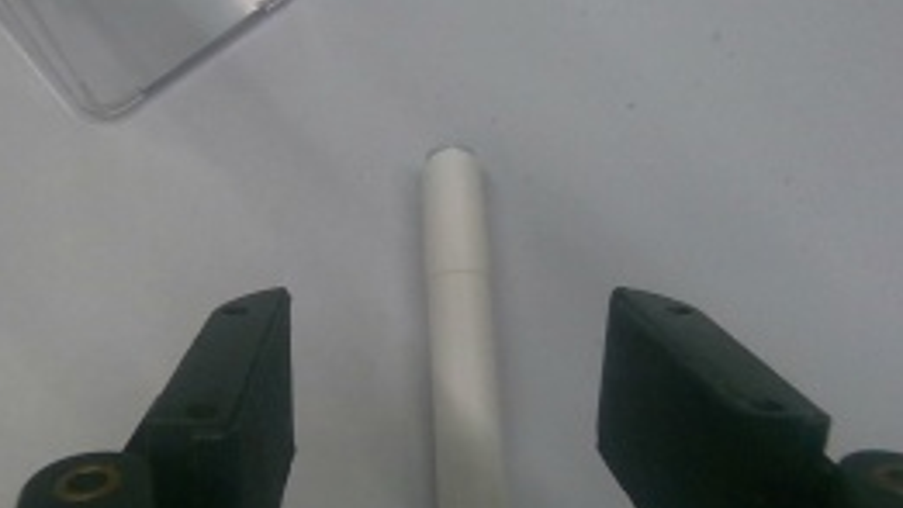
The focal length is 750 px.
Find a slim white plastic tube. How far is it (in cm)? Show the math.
Location: (465, 454)
Opposite edges: (433, 433), (499, 429)
Size in pixels = sqrt((499 - 433)**2 + (433 - 429)**2) = 66 px
Physical size ~ 1.2 cm
Depth = focal length * physical size / size in pixels = 750 * 1.2 / 66 = 13.6 cm
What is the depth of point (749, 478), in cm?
7.0
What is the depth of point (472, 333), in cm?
14.4
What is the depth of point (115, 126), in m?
0.166
